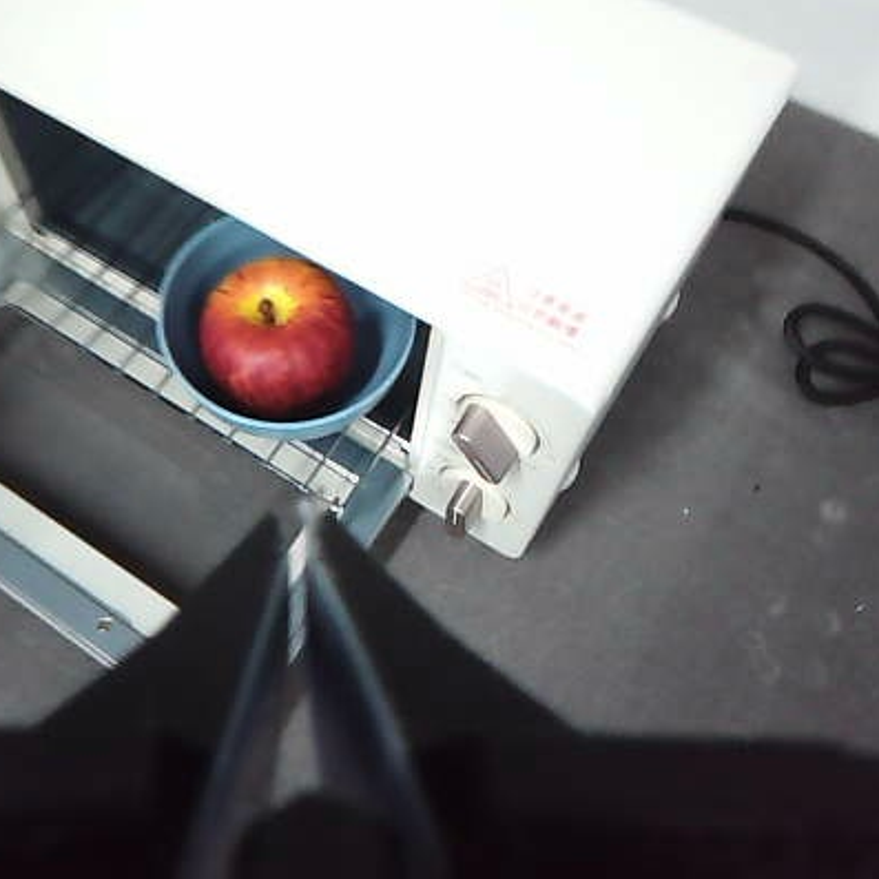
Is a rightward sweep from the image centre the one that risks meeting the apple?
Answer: no
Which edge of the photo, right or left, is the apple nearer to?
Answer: left
